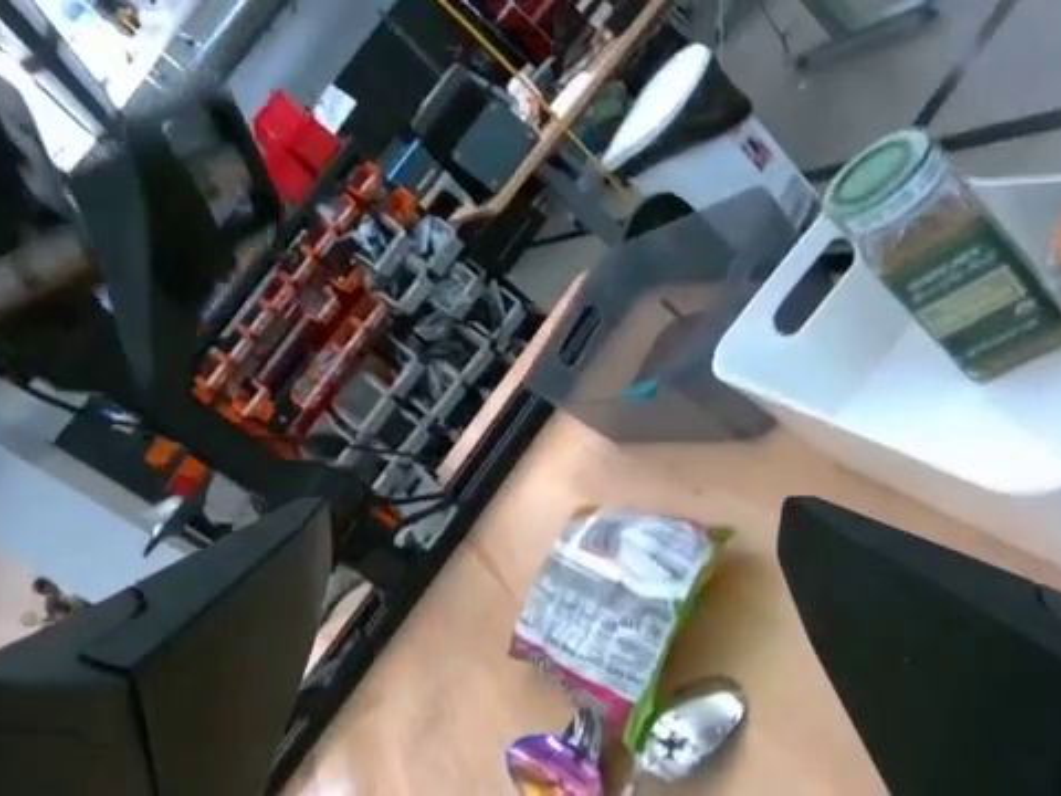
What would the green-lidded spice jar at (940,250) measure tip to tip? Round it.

11 cm

